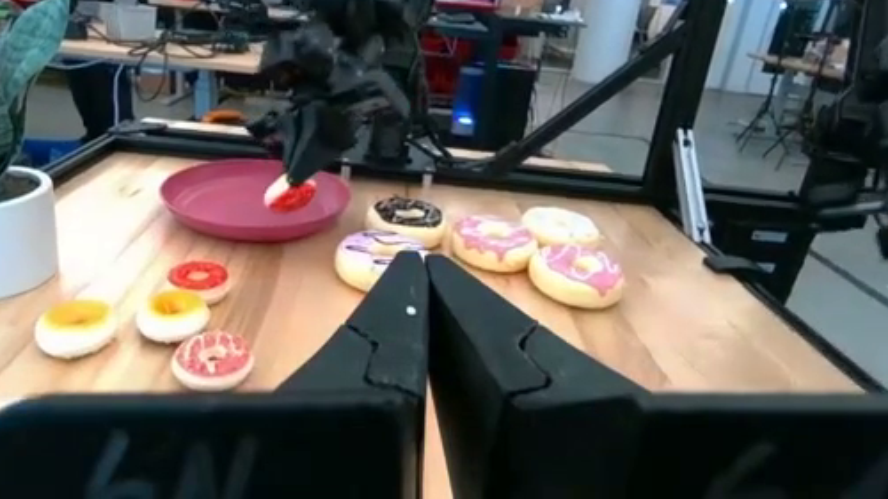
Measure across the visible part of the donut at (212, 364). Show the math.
Real size ≈ 4.8 cm
Edges: (173, 361), (253, 361)
Size in the image = 253 - 173 = 80 px
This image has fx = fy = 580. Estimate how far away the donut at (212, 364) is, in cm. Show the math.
Distance = focal length * real size / size in the image = 580 * 4.8 / 80 = 34.8 cm
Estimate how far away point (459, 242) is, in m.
0.550
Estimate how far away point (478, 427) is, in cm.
7.0
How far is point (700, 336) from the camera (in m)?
0.466
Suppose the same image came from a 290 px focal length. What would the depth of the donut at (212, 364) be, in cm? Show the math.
Distance = focal length * real size / size in the image = 290 * 4.8 / 80 = 17.4 cm
